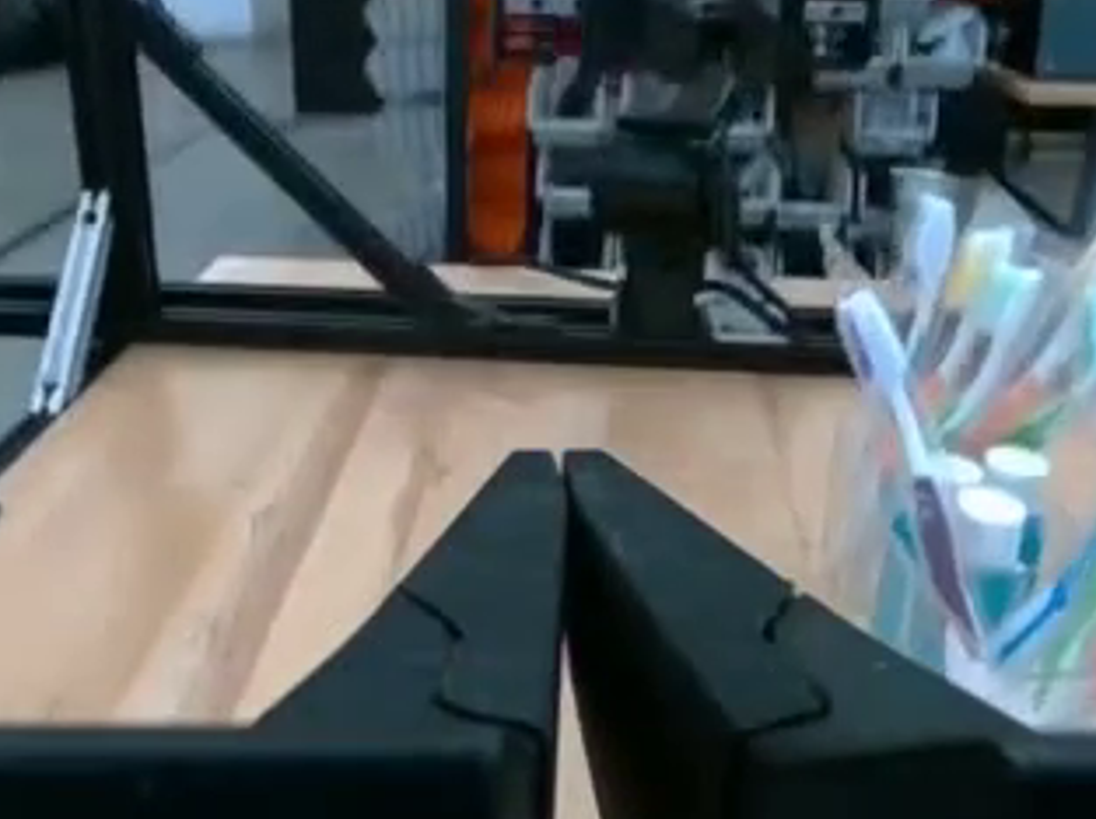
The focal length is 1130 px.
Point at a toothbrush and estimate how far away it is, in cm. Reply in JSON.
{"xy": [866, 327], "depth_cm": 38.9}
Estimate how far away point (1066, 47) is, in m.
2.06
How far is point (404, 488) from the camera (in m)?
0.60
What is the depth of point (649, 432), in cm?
65.5
